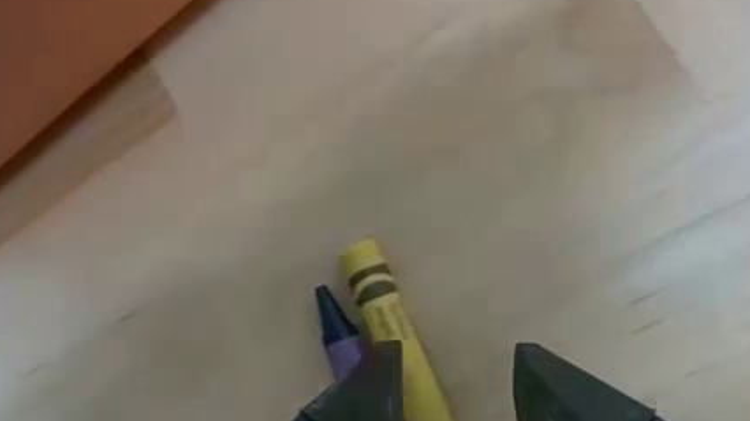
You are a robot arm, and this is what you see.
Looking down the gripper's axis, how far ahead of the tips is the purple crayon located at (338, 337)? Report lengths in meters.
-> 0.010 m.
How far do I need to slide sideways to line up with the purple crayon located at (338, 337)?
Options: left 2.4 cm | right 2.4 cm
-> left 2.4 cm
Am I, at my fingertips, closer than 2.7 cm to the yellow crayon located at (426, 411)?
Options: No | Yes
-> Yes
